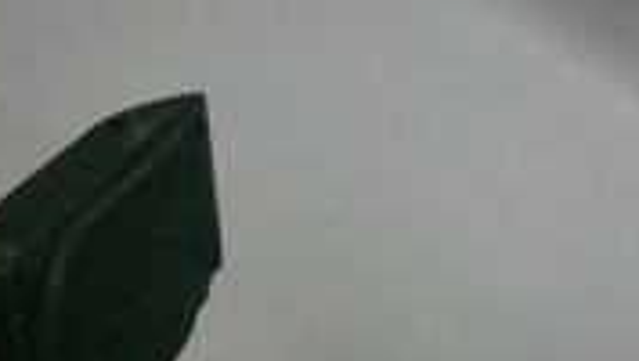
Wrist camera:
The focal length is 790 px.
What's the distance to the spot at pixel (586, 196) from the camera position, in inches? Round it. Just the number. 8
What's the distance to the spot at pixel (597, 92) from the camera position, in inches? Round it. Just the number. 9
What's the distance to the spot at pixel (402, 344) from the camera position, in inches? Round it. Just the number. 7
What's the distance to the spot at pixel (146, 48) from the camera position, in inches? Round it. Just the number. 10
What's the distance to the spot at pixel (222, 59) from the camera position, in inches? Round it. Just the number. 10
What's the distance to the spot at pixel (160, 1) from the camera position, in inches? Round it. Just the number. 10
